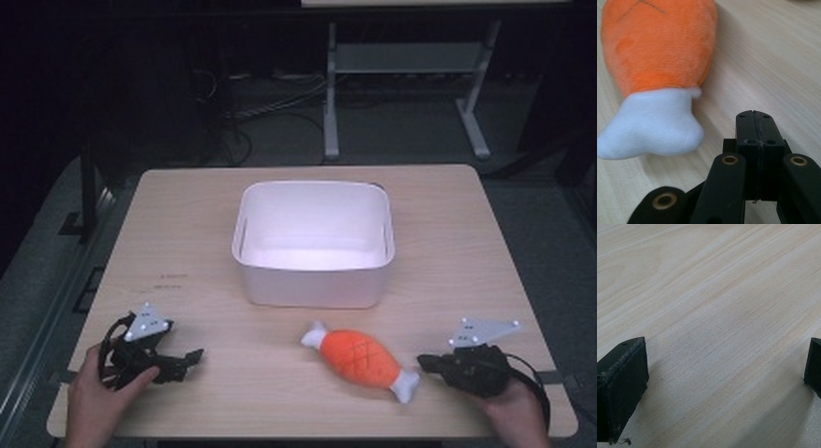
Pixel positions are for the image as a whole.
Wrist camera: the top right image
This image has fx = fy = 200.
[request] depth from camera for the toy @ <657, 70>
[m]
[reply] 0.111 m
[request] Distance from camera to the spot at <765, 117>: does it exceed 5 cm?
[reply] yep
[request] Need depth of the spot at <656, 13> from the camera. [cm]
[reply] 11.5 cm
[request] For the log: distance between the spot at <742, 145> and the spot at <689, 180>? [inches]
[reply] 2.2 in
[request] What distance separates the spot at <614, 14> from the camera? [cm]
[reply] 12.4 cm
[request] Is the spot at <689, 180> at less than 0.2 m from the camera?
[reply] yep
